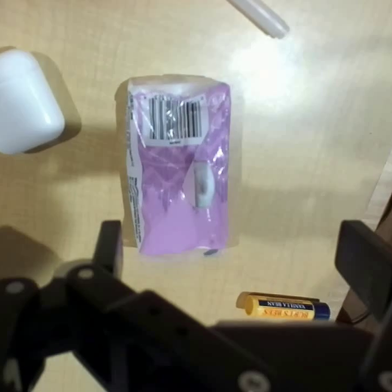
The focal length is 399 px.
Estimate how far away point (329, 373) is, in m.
0.082
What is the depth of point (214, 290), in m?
0.315
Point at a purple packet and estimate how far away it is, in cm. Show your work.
Position in the image: (182, 174)
Endpoints: (178, 75), (178, 252)
Apparent span = 252 - 75 = 177 px
Actual span ≈ 11.4 cm
Depth = focal length * actual span / apparent span = 399 * 11.4 / 177 = 25.7 cm
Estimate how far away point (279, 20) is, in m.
0.249
